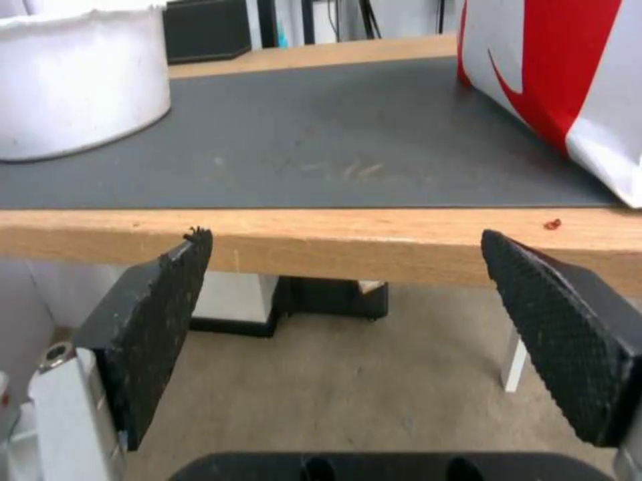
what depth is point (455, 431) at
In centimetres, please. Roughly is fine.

Maybe 99 cm.

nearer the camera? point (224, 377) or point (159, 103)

Point (159, 103) is in front.

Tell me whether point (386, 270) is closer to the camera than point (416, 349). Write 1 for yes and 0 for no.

1

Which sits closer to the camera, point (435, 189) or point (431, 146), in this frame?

That's point (435, 189).

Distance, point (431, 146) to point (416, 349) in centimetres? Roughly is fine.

Roughly 103 cm in a straight line.

